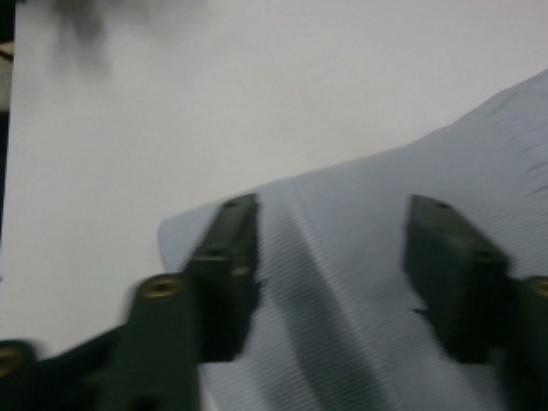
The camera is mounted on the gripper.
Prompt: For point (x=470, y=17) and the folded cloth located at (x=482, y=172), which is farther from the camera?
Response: Looks like point (x=470, y=17).

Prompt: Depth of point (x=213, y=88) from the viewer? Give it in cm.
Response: The camera is 24.3 cm from point (x=213, y=88).

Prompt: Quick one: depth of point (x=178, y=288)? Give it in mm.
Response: Close to 68 mm.

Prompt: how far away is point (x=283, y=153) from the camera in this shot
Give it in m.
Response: Approximately 0.205 m.

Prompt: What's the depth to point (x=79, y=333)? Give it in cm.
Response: Approximately 16.8 cm.

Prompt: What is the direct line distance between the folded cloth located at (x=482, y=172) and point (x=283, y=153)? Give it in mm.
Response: Close to 99 mm.

